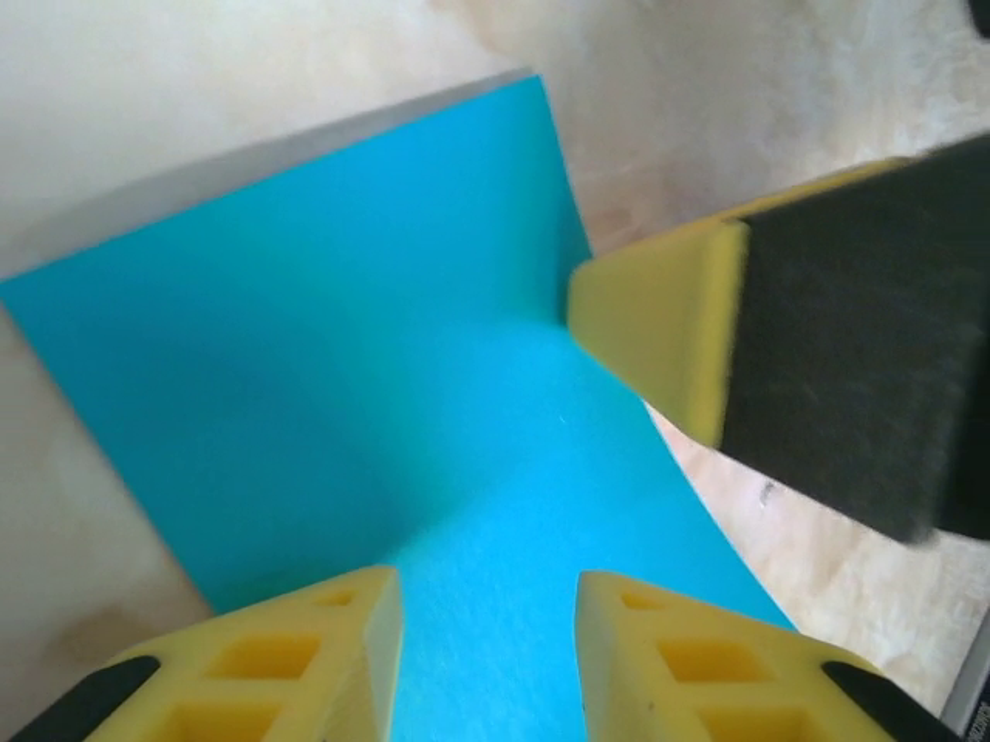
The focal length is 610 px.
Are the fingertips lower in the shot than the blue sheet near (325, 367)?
yes
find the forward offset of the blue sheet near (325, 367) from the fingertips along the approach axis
about 0.013 metres
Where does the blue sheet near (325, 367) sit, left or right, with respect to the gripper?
left
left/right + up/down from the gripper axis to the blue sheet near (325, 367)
left 0.025 metres, up 0.033 metres
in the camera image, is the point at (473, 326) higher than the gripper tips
yes
